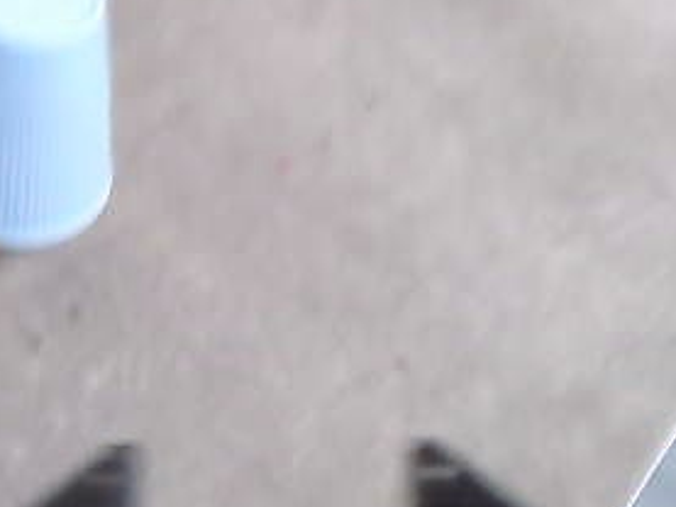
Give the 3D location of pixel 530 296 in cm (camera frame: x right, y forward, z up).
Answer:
(10.6, 62.0, -2.4)

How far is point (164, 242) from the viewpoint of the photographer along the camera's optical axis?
550mm

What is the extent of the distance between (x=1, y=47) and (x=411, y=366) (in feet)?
0.867

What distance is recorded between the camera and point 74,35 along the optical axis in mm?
404

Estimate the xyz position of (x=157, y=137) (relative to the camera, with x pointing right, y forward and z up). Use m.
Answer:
(-0.097, 0.589, 0.062)

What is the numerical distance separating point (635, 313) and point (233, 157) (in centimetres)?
24.5

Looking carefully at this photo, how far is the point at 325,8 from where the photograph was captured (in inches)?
27.75

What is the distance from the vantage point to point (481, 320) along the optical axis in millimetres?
596

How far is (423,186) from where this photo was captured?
2.107 ft

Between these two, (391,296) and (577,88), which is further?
(577,88)

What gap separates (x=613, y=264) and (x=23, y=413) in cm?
35.7

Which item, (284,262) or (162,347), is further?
(284,262)

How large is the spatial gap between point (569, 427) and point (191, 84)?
0.277 meters

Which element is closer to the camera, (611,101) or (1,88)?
(1,88)

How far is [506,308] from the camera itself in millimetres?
608

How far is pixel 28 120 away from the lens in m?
0.425

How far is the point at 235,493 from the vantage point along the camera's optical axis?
0.484 meters

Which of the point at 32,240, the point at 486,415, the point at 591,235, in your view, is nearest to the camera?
the point at 32,240

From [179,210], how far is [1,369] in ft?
0.433

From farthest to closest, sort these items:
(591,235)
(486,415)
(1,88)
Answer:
(591,235) > (486,415) > (1,88)

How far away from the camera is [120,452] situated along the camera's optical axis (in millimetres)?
474

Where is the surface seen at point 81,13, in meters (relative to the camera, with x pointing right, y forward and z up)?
(-0.096, 0.410, 0.090)

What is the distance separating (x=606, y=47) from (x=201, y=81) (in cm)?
31.5
